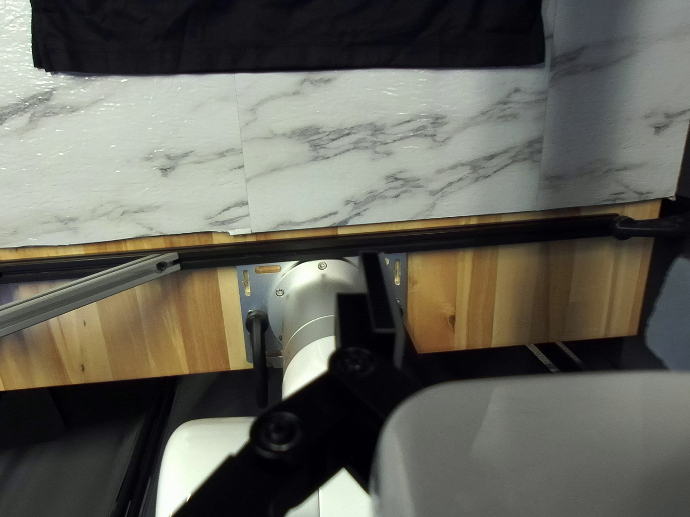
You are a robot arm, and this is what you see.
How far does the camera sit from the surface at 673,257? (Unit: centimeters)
Roughly 60.5cm
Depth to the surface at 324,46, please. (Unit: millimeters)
Roughly 475mm
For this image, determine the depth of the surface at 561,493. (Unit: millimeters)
Roughly 65mm
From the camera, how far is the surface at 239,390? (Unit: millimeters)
Roughly 1089mm
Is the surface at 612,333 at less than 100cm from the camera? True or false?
True
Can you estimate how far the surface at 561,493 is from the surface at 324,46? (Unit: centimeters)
Roughly 47.2cm
